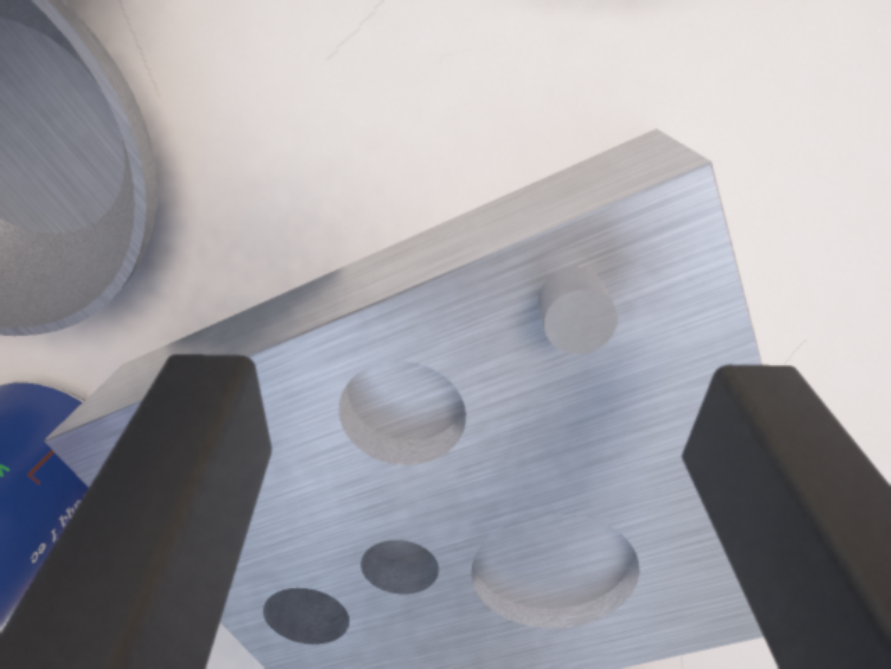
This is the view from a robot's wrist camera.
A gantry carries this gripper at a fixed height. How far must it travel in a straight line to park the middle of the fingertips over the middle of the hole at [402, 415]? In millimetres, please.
37 millimeters

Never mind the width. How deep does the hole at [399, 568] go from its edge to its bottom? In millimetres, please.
12 millimeters

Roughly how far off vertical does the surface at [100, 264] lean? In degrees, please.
37°

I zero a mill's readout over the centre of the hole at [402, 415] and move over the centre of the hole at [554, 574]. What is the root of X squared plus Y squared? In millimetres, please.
73 millimeters

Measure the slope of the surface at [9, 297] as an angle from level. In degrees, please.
64°

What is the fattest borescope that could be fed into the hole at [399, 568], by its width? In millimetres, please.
24 millimeters

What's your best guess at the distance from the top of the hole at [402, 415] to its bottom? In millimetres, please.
11 millimeters

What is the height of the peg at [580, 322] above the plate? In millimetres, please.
12 millimeters

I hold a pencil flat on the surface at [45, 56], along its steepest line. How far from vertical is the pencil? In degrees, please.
90°

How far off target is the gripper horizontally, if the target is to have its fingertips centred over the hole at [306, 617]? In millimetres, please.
127 millimeters

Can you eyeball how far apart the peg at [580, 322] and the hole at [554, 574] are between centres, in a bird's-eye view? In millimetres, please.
93 millimeters

